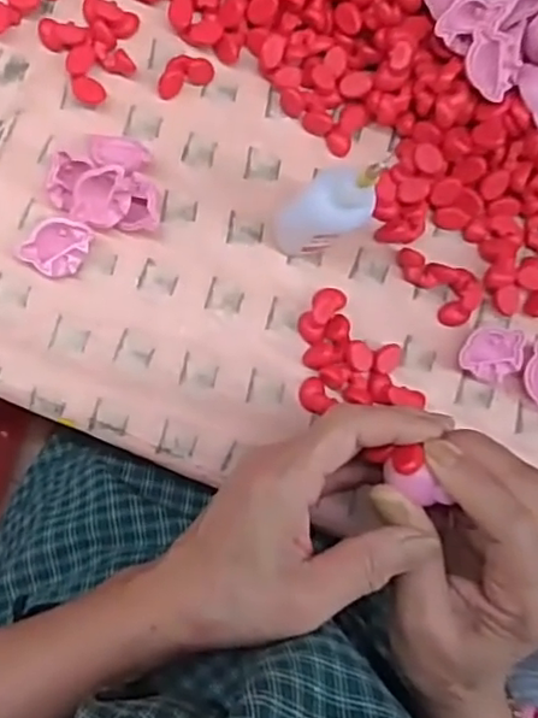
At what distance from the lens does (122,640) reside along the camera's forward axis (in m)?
0.318

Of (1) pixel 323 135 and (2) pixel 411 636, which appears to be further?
(1) pixel 323 135

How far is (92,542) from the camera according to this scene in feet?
1.478

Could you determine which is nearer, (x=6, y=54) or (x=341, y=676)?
(x=341, y=676)

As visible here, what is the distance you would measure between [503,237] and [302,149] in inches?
4.64

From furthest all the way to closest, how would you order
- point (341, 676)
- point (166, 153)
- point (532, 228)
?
1. point (532, 228)
2. point (166, 153)
3. point (341, 676)

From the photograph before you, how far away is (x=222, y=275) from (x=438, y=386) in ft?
0.429

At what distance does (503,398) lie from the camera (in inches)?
15.97

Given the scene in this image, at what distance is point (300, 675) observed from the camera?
0.957 feet

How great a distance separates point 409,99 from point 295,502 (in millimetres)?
221

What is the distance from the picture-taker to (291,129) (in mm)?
391

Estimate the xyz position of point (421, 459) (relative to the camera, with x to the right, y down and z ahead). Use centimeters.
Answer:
(6.5, 4.3, 33.2)

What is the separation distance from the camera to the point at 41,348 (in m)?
0.356

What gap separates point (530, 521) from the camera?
32.3 cm

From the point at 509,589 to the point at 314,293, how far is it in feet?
0.536

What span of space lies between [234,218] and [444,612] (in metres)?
0.213

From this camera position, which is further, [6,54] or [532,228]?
[532,228]

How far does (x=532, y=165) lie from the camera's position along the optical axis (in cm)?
40.0

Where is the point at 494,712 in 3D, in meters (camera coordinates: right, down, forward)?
(0.101, 0.162, 0.362)

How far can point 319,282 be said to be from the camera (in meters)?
0.389

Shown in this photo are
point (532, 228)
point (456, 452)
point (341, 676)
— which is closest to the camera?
point (341, 676)

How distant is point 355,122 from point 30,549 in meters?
0.327

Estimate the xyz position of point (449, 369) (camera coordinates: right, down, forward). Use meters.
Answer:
(0.093, 0.004, 0.402)
